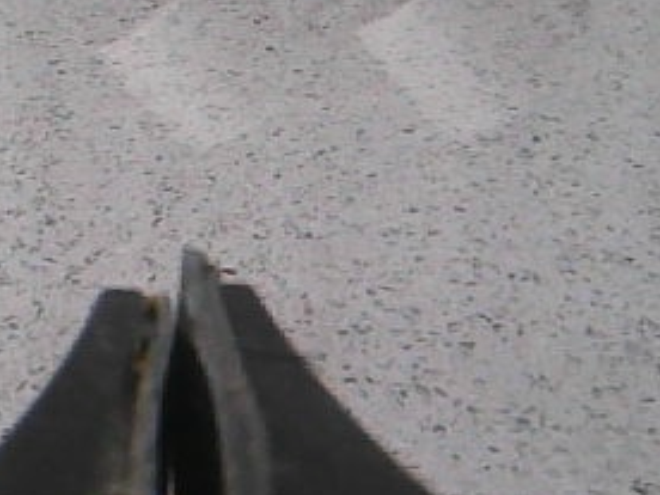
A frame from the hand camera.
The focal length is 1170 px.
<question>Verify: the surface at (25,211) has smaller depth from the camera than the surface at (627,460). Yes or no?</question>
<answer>No.</answer>
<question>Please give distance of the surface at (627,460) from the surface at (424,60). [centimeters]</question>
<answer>16.7 cm.</answer>
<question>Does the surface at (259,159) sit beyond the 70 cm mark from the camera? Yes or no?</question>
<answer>No.</answer>
